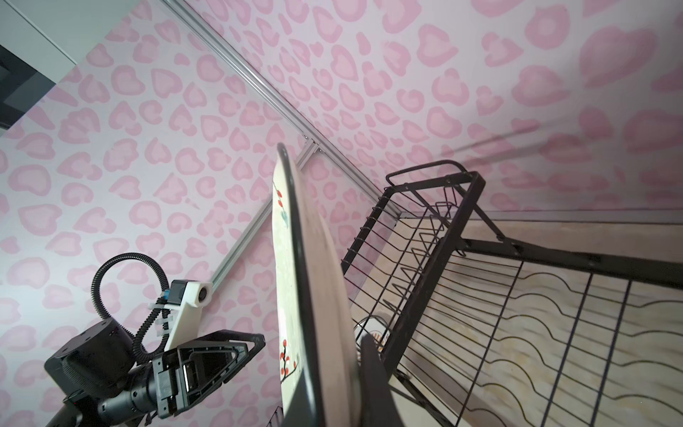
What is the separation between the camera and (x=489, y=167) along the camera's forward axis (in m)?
0.48

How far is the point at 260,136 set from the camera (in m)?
0.74

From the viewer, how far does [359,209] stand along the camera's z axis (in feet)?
2.88

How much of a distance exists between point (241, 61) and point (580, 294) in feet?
2.90

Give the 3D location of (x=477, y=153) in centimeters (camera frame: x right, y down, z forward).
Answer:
(27.8, -11.3, 47.6)

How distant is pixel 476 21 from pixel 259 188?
628mm

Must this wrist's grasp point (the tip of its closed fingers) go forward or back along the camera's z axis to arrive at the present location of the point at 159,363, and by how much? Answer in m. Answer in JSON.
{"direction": "forward", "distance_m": 0.187}

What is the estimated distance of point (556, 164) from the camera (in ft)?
1.30

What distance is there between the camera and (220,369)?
300 millimetres

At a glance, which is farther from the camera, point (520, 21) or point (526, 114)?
point (526, 114)

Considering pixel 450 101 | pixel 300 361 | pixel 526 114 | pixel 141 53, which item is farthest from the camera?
pixel 141 53

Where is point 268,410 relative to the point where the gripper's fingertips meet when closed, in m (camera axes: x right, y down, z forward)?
(-0.225, 0.533, 0.668)

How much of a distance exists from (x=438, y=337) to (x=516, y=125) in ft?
1.28

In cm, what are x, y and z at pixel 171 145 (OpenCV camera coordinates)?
(-46.0, -17.9, 65.5)

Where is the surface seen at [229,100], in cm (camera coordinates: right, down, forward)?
(-32.2, -31.5, 70.5)

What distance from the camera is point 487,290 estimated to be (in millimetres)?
456

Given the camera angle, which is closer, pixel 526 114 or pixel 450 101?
pixel 526 114

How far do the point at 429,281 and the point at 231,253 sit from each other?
1.914 ft

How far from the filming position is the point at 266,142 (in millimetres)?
748

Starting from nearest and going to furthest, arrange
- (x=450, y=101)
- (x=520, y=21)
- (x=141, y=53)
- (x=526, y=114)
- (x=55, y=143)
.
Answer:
(x=520, y=21), (x=526, y=114), (x=450, y=101), (x=55, y=143), (x=141, y=53)

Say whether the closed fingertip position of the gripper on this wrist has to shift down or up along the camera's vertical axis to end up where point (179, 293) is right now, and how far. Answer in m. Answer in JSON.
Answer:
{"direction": "down", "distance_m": 0.050}

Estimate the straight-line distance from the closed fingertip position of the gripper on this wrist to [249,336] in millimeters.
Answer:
303

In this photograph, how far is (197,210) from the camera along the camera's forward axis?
26.86 inches

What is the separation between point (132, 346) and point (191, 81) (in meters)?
0.64

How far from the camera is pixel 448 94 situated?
413 mm

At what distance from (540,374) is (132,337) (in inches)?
22.04

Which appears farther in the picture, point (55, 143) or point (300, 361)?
point (55, 143)
